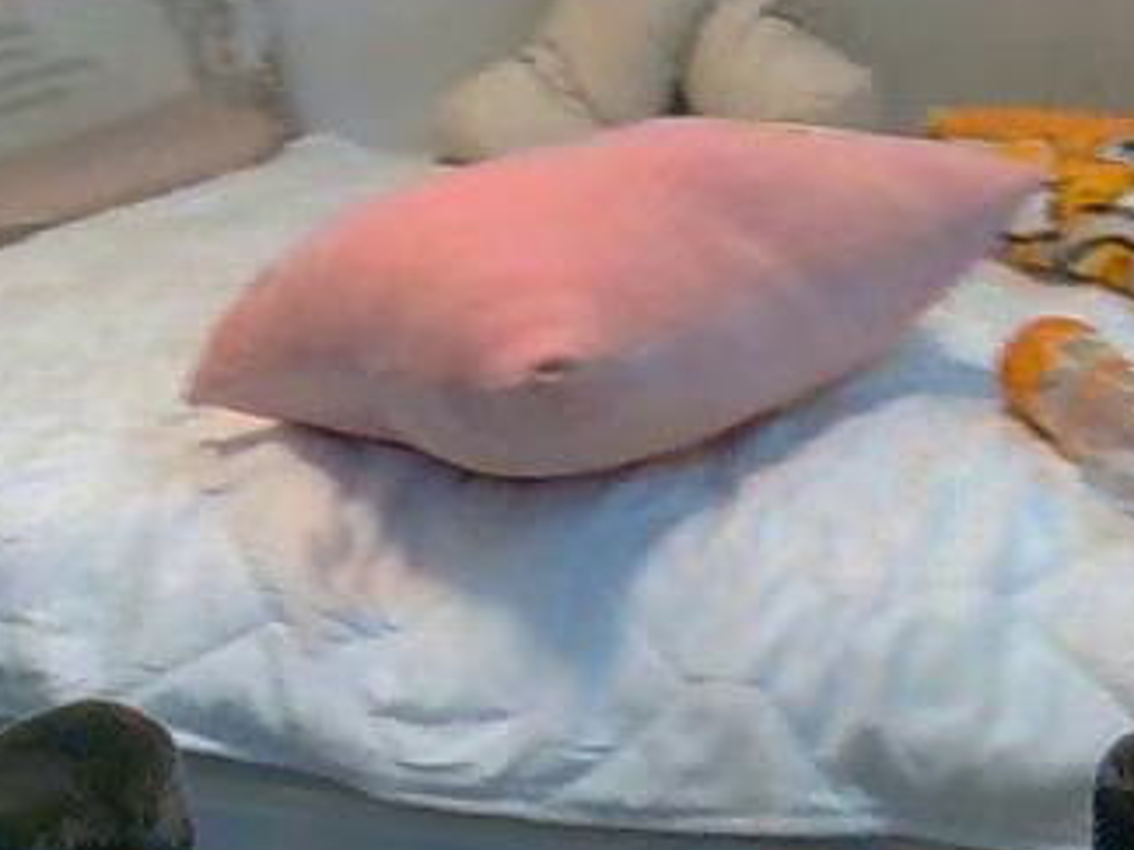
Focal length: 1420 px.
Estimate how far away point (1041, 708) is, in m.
0.54
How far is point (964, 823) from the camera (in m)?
0.54
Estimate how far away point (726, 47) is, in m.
1.46
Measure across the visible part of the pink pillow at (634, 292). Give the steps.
True size ≈ 44.6 cm
Opposite edges: (194, 399), (1024, 198)
Size in the image = √((1024 − 194)² + (399 − 198)²) = 854 px
